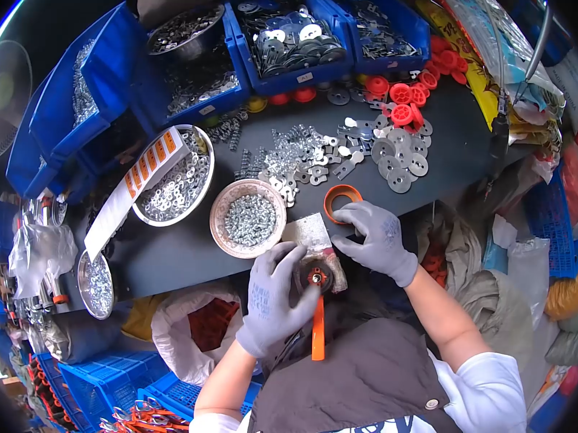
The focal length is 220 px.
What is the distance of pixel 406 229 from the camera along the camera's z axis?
0.49m

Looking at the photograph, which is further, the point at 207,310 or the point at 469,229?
the point at 207,310

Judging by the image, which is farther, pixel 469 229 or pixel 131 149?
pixel 469 229

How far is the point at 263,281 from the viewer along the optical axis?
277 mm

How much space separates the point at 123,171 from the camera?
0.35 metres

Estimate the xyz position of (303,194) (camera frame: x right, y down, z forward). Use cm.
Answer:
(2.5, -3.7, 37.7)

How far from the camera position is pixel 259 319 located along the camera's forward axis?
26.7 cm

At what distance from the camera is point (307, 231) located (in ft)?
1.19

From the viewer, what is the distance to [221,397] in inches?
10.19

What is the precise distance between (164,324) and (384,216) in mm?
578

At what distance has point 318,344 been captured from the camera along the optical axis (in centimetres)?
27.1

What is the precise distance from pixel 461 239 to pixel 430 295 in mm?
444

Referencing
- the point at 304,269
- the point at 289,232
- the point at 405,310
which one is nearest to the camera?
the point at 304,269

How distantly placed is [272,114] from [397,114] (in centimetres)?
25.0

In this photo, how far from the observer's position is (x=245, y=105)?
404mm

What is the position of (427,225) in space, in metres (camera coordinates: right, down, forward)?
(0.420, 0.026, 0.579)

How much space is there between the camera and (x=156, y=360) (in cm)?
82.9

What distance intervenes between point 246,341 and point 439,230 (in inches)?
25.81

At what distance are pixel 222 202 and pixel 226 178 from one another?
0.06 metres

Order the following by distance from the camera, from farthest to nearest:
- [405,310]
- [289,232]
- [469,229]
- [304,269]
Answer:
[469,229], [405,310], [289,232], [304,269]

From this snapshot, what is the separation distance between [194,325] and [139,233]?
0.50 m

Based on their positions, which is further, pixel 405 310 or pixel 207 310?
pixel 207 310

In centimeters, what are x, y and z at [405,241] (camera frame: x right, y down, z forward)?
(28.3, 6.0, 48.0)
